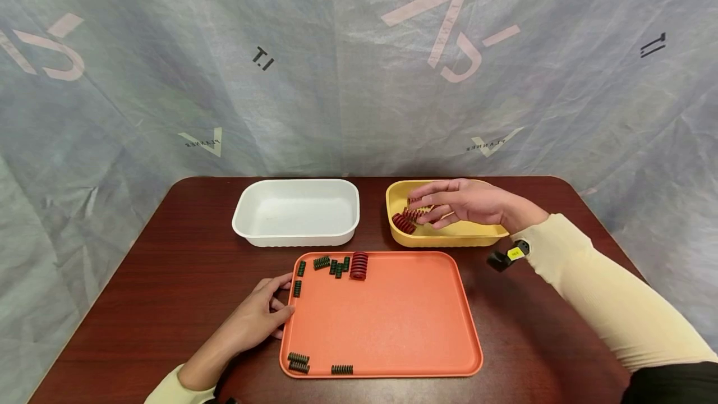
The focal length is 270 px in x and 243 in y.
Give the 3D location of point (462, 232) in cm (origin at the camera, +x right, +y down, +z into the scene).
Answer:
(22.2, 7.1, 56.4)

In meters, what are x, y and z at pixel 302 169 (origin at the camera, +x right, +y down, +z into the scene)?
(-0.139, -0.089, 0.660)

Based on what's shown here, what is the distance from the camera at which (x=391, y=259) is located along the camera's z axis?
1.682 ft

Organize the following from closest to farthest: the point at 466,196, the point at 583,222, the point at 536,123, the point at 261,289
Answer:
the point at 466,196 < the point at 261,289 < the point at 536,123 < the point at 583,222

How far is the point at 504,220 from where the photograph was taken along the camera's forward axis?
0.381m

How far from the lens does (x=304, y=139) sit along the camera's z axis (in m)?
0.574

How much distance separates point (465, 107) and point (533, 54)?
0.406 feet

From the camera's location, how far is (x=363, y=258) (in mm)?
496

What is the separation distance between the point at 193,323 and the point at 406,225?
0.428 meters

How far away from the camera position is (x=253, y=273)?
1.643ft

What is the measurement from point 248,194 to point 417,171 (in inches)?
15.95

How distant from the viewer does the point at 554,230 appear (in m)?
0.335

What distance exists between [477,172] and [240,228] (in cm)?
57.7

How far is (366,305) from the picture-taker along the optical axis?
1.490 ft

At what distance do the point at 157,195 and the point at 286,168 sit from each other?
11.82 inches

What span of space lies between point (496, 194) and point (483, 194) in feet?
0.056

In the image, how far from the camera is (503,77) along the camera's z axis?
0.446 metres

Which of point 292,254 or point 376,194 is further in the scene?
point 376,194

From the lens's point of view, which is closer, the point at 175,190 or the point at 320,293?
the point at 320,293

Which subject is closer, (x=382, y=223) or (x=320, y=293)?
(x=320, y=293)

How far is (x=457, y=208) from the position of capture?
0.447 metres

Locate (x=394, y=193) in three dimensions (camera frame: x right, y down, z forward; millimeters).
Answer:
(80, -20, 580)

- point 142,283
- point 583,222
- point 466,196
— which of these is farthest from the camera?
point 583,222
